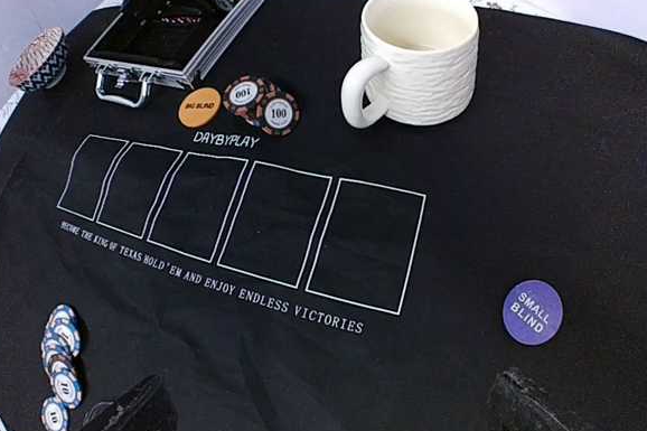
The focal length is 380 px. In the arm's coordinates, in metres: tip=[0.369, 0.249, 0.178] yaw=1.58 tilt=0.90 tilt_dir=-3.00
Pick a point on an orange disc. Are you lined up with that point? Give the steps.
Orange disc: at (198, 108)
Going straight down, the gripper lands at: (372, 382)
Gap right in the image ≈ -0.158 m
Gap up in the image ≈ 0.256 m
Image right, in the arm's axes = (cos(yaw), sin(yaw)) = (cos(1.58), sin(1.58)) = (-0.009, 1.000)
Image up, in the arm's axes = (-sin(yaw), cos(yaw)) = (-1.000, -0.009)
Move = gap right × image right + gap up × image up = -0.158 × (-0.009, 1.000) + 0.256 × (-1.000, -0.009) = (-0.255, -0.160) m
New position = tip + move = (0.369, 0.249) + (-0.255, -0.160) = (0.114, 0.089) m
Distance to move = √((-0.255)² + (-0.160)²) = 0.301 m
Lined up (within 0.02 m)? 0.301 ≥ 0.02, so no
